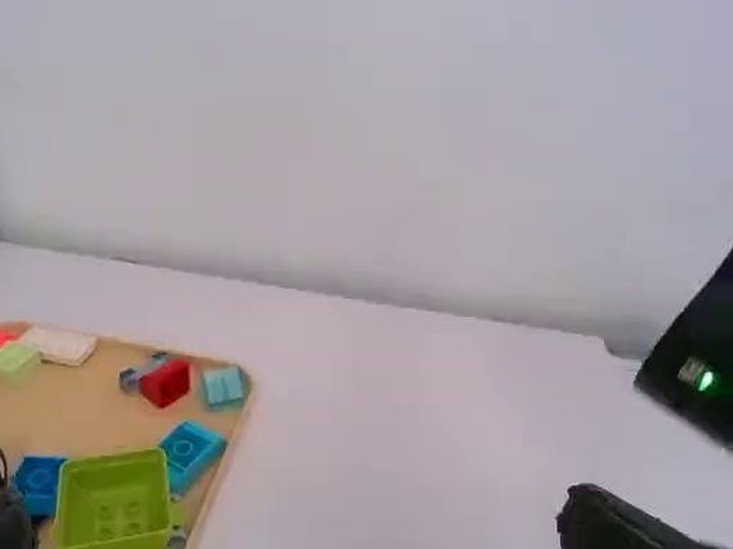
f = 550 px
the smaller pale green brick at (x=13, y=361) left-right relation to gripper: left
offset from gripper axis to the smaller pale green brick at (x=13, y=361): left by 0.24 m / down by 0.16 m
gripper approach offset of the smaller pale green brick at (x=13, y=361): 0.32 m
